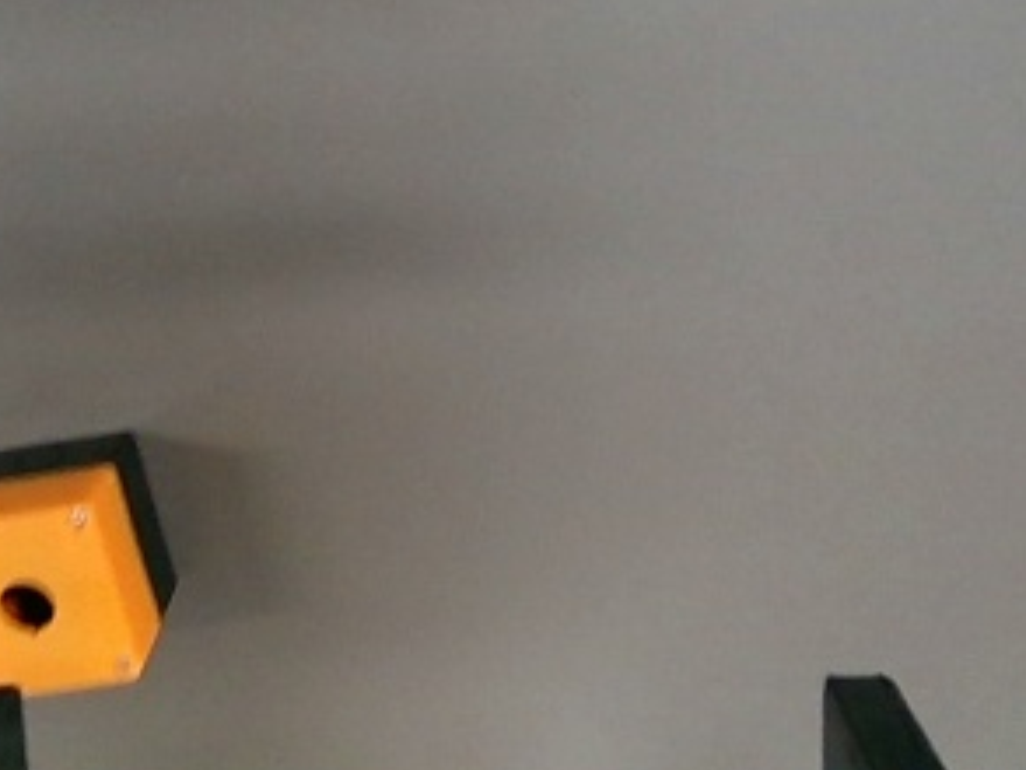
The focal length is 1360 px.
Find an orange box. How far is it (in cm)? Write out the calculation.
Location: (43, 565)
Edges: (25, 451), (62, 689)
Size in the image = sqrt((62 - 25)**2 + (689 - 451)**2) = 241 px
Real size ~ 9.6 cm
Depth = focal length * real size / size in the image = 1360 * 9.6 / 241 = 54.2 cm
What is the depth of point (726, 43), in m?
0.516
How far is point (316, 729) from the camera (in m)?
0.612
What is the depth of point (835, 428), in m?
0.566
